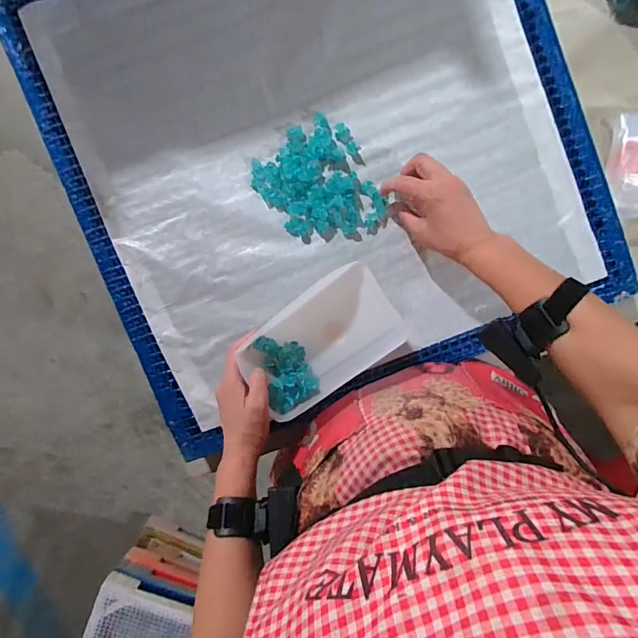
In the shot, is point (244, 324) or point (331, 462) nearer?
point (331, 462)

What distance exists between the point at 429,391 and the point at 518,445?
9.4 centimetres

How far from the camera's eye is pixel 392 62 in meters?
0.494

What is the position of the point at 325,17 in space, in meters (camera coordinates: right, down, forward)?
(0.008, -0.358, 0.495)

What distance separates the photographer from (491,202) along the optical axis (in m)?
0.511

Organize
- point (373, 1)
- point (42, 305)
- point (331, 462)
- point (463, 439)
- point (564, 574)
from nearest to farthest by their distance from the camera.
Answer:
point (564, 574)
point (463, 439)
point (331, 462)
point (373, 1)
point (42, 305)

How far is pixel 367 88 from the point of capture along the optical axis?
0.498 meters

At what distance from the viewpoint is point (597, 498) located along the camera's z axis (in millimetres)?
239

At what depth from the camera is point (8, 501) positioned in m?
1.180

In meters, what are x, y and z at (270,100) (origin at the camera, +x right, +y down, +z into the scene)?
(-0.059, -0.267, 0.510)

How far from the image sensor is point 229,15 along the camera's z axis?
1.644ft

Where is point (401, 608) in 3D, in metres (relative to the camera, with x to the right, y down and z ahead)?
(0.042, 0.147, 0.212)

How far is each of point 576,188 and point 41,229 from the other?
1.299m

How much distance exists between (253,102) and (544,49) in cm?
34.9

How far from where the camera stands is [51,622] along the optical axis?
4.047 ft

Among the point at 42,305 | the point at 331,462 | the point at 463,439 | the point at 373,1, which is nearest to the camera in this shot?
the point at 463,439

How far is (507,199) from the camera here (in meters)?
0.508

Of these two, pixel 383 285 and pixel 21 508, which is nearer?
pixel 383 285

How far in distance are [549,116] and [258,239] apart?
0.375 m

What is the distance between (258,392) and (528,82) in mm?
474

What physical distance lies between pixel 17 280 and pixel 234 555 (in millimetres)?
1111

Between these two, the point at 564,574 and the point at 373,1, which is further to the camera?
the point at 373,1

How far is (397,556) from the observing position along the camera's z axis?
0.238 metres
